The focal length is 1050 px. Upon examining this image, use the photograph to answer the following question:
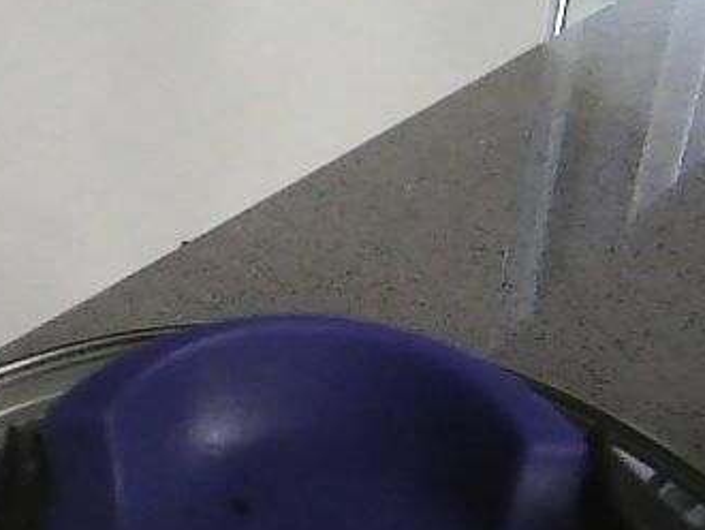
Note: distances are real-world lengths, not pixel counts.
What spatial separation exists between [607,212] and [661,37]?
253 mm

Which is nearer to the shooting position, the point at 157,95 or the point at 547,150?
the point at 157,95

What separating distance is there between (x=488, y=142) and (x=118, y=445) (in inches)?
21.06

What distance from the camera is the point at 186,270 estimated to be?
497 millimetres

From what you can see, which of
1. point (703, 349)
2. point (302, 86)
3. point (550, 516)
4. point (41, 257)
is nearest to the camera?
point (550, 516)

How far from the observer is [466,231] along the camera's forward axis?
1.777 ft

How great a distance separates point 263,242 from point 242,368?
40.8 cm

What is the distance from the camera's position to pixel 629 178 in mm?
596

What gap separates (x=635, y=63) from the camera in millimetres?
720

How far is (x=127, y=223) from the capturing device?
469 millimetres

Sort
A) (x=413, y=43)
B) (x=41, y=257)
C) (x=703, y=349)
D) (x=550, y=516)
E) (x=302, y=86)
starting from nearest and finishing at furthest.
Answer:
(x=550, y=516) < (x=41, y=257) < (x=703, y=349) < (x=302, y=86) < (x=413, y=43)

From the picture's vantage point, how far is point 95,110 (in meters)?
0.429

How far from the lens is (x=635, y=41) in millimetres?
751

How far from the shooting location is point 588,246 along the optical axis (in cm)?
53.7

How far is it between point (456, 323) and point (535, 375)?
45mm

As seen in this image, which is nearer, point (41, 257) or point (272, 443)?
point (272, 443)

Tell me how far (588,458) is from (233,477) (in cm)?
3.5

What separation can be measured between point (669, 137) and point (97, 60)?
36.5cm

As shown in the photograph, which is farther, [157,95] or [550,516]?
[157,95]

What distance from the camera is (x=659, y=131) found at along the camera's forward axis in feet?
2.109

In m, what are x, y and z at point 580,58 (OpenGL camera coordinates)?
(0.156, 0.141, -0.721)

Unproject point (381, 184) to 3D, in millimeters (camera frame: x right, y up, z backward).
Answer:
(16, 44, -572)

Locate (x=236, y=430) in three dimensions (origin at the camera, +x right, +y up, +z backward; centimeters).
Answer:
(-1.2, -1.7, -11.1)
